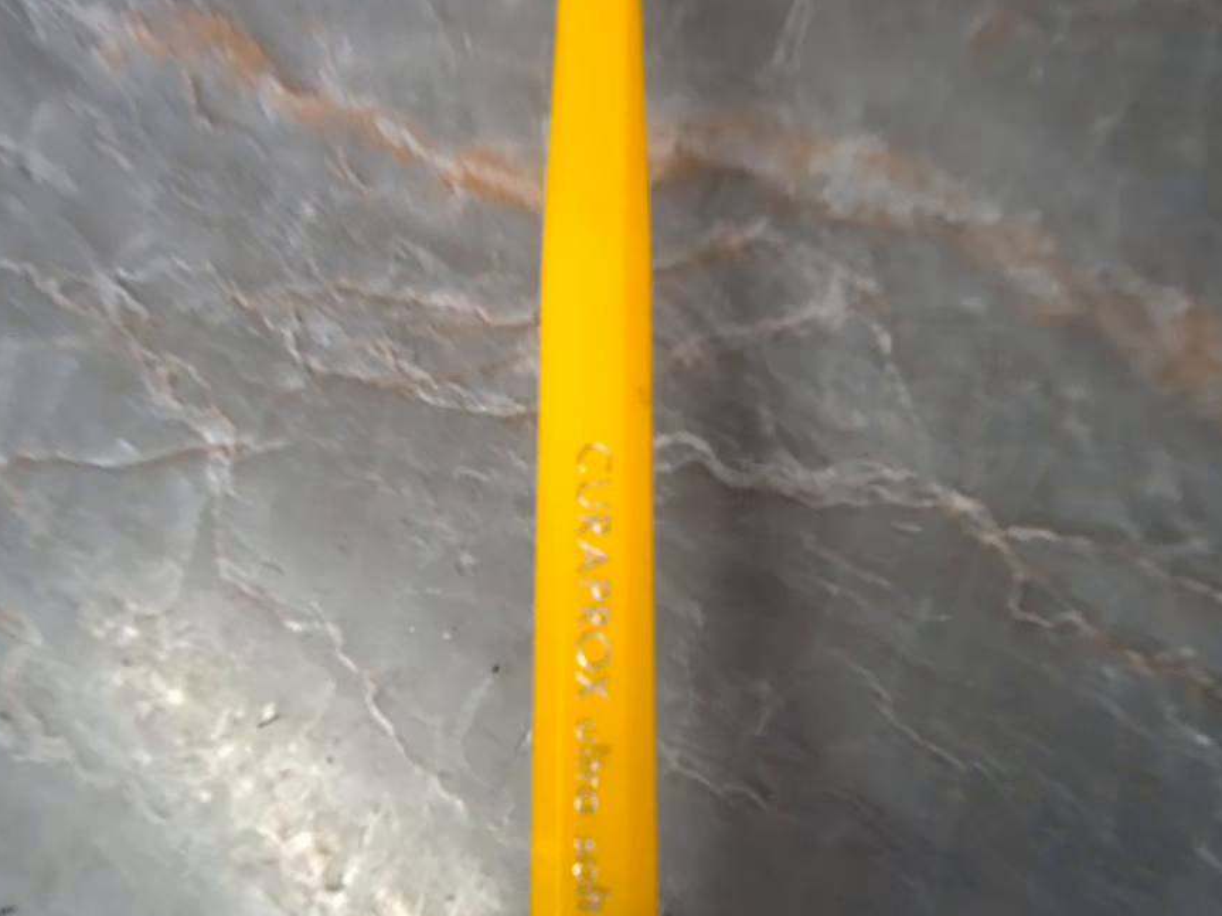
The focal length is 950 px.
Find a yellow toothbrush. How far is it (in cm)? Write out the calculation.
Position in the image: (596, 523)
Edges: (537, 516), (653, 516)
Size in pixels = 653 - 537 = 116 px
Actual size ≈ 1.1 cm
Depth = focal length · actual size / size in pixels = 950 · 1.1 / 116 = 9.0 cm
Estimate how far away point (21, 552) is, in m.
0.14
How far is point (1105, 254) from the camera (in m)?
0.12
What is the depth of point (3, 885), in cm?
13.5
